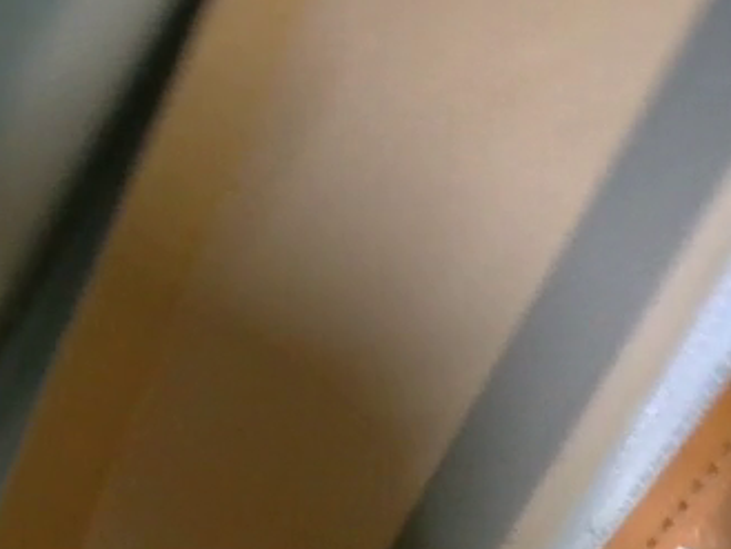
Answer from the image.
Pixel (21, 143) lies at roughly 2.8 inches from the camera.
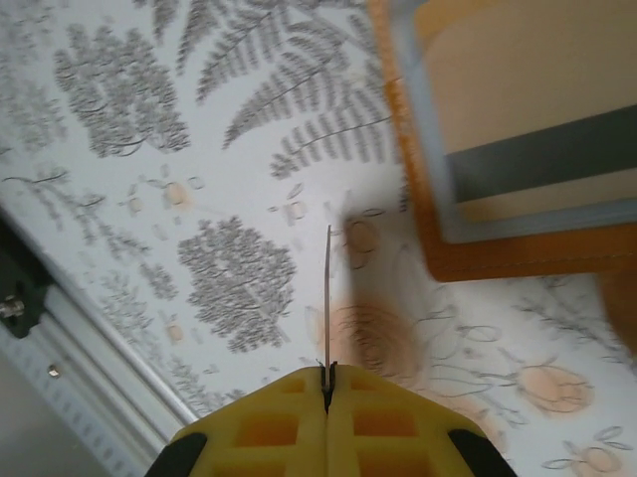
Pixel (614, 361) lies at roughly 4.1 inches from the camera.
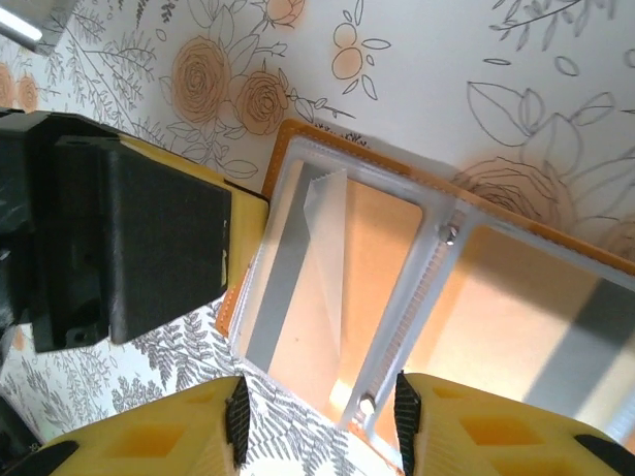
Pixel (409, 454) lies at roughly 3.2 inches from the camera.
